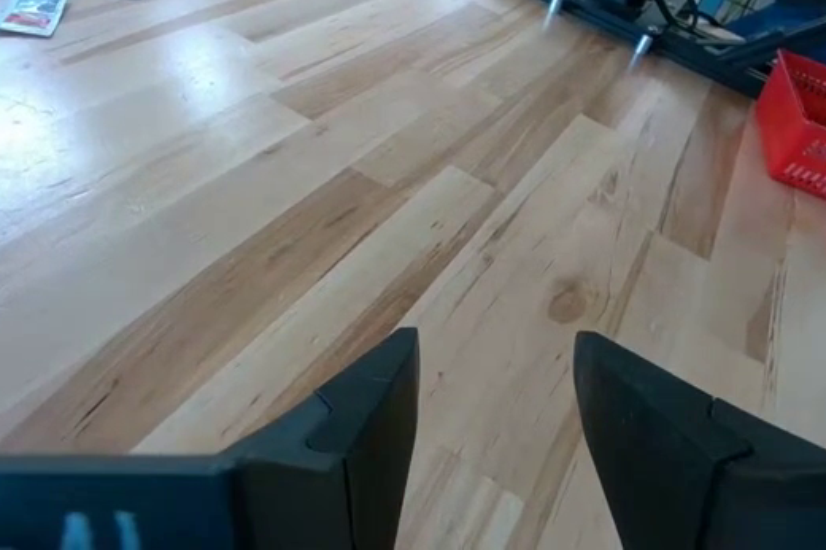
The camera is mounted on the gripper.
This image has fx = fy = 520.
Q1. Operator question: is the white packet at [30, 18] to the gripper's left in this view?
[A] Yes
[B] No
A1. A

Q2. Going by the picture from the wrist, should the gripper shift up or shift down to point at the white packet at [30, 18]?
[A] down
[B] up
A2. B

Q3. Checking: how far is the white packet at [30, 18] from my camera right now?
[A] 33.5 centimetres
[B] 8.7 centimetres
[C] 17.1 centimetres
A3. A

